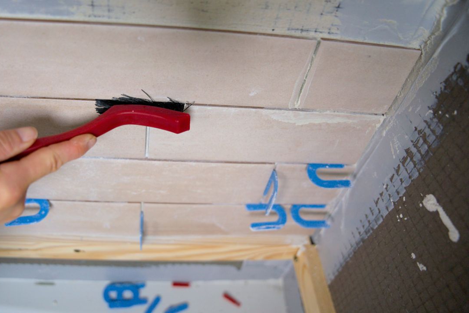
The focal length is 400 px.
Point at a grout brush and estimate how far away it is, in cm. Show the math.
Position in the image: (124, 116)
Opposite edges: (9, 160), (191, 103)
Size in the image = √((191 - 9)² + (160 - 103)²) = 191 px
Actual size ≈ 16.1 cm
Distance = focal length · actual size / size in the image = 400 · 16.1 / 191 = 33.7 cm
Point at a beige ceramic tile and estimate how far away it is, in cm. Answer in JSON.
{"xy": [139, 63], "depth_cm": 33.1}
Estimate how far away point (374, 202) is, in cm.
41.1
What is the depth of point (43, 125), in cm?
37.1
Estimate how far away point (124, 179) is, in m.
0.430
